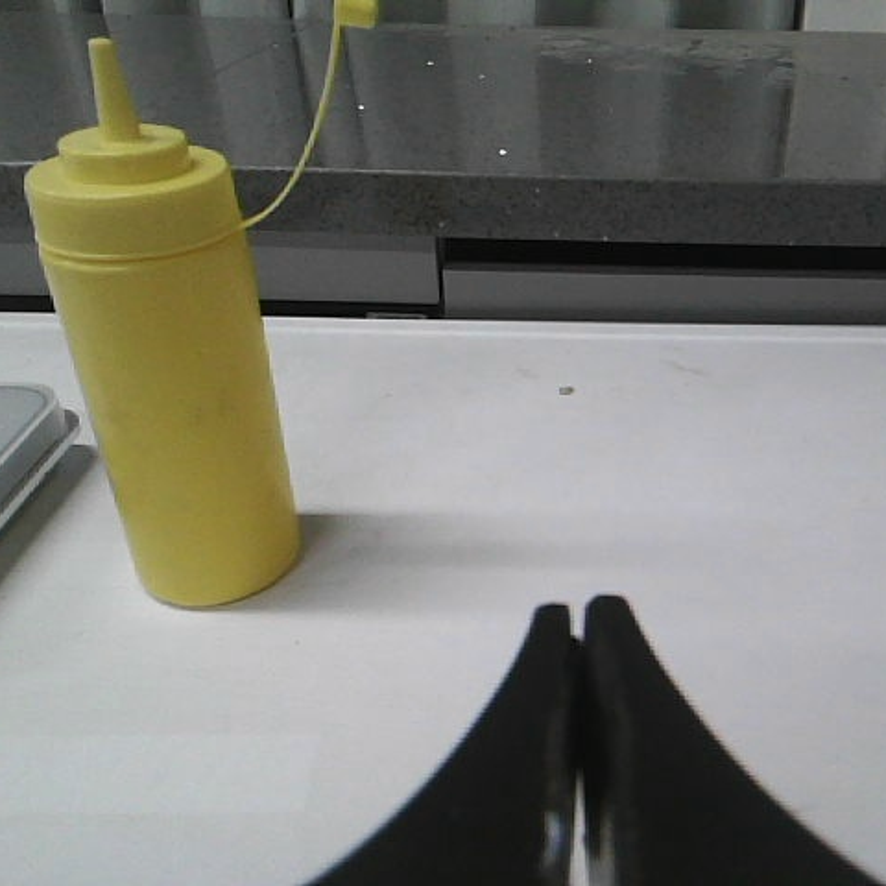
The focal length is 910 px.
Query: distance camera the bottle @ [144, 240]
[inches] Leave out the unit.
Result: 10.8
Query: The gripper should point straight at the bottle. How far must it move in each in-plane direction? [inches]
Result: 5.3 left and 1.0 up
